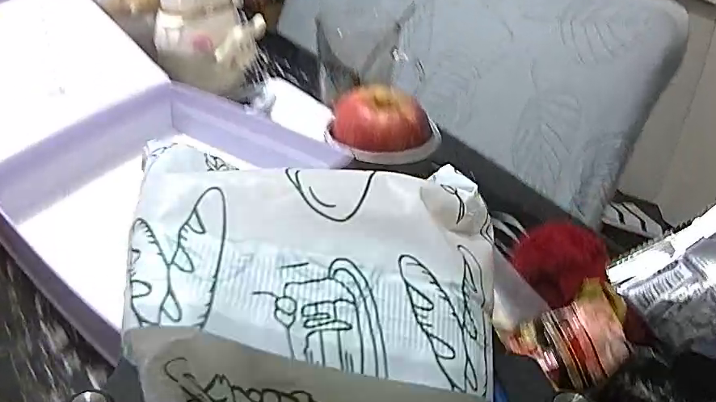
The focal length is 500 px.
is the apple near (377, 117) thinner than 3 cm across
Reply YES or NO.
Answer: NO.
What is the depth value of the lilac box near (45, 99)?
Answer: Approximately 40.2 cm.
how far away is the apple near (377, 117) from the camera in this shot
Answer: Approximately 38.3 cm.
